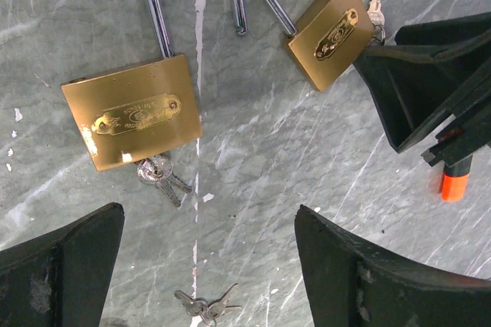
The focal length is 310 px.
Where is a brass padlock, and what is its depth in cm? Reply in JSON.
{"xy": [134, 109], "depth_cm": 16.6}
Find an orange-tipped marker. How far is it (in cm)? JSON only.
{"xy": [459, 173], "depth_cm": 32.5}
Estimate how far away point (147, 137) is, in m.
0.176
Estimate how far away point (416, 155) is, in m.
0.309
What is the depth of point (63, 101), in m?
0.167
